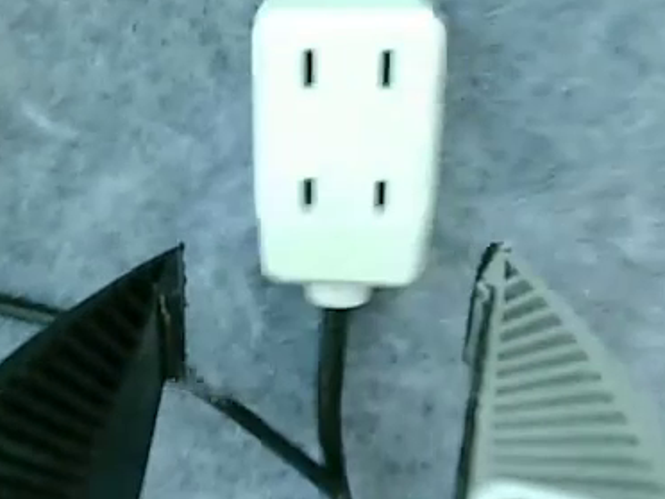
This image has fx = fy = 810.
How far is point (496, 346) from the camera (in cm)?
10.2
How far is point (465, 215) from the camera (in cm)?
15.4
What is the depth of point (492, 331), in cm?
10.4
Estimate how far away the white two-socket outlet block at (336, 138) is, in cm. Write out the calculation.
Actual span ≈ 3.1 cm
Opposite edges: (252, 135), (440, 142)
Span in the image = √((440 - 252)² + (142 - 135)²) = 188 px
Distance = focal length · actual span / span in the image = 810 · 3.1 / 188 = 13.4 cm
